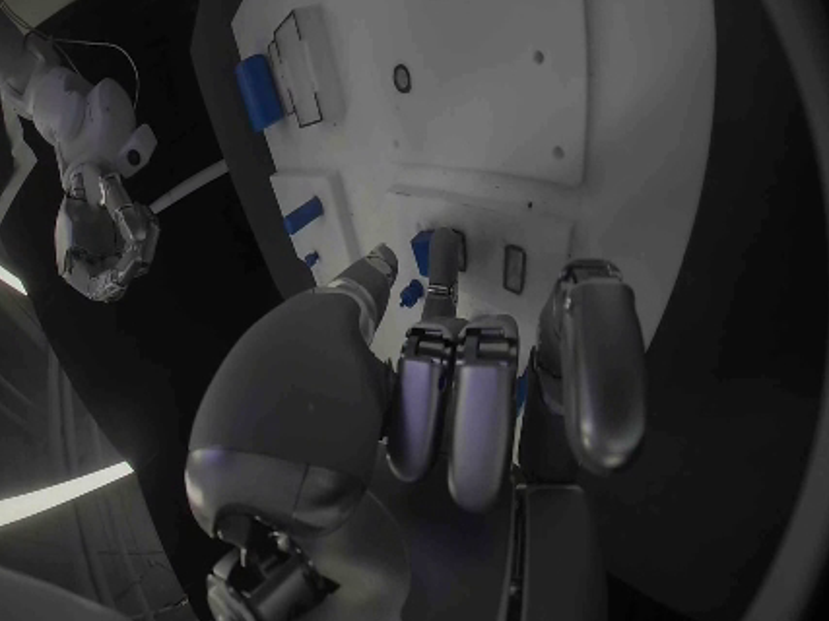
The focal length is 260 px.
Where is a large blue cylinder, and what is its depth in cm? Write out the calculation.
Location: (257, 84)
Opposite edges: (248, 58), (270, 125)
Apparent size = √((270 - 248)² + (125 - 58)²) = 71 px
True size ≈ 5.8 cm
Distance = focal length × true size / apparent size = 260 × 5.8 / 71 = 21.2 cm
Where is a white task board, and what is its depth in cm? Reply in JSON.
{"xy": [490, 20], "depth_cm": 7.4}
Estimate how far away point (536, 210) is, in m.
0.108
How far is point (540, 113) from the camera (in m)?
0.080
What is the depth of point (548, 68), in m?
0.070
